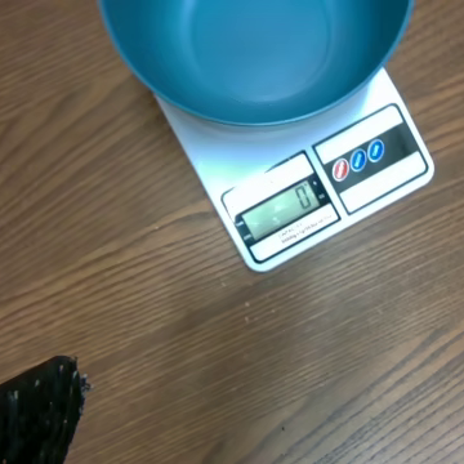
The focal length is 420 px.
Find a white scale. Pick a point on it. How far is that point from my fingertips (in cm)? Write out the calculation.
Where the fingertips would meet: pixel (282, 381), depth: about 9.5 cm
White scale: pixel (298, 178), depth: about 29.4 cm
Forward = object depth - fingertip depth = 29.4 - 9.5 = 19.9 cm
Right of the fingertips: about 0.9 cm
Down from the fingertips: about -7.2 cm
Straight-line distance = sqrt(forward^2 + right^2 + down^2) = sqrt(19.9^2 + 0.9^2 + (-7.2)^2) = 21.2 cm
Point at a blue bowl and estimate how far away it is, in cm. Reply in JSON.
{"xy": [254, 62], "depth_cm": 28.1}
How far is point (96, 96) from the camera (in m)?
0.316
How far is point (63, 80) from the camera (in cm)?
31.6
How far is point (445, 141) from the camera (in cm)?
31.8
